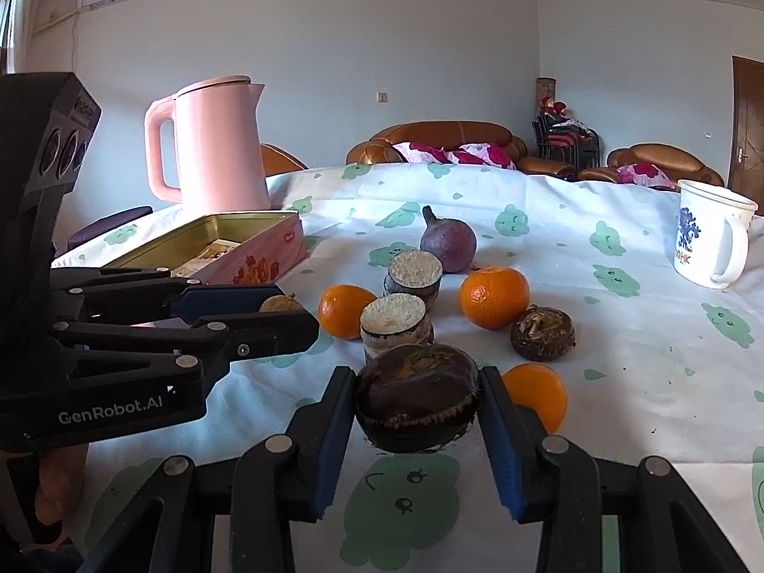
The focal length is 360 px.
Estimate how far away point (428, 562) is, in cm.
9.8
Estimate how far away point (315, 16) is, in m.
2.18
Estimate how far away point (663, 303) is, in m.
0.25
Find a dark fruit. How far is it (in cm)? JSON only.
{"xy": [417, 397], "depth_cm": 9.9}
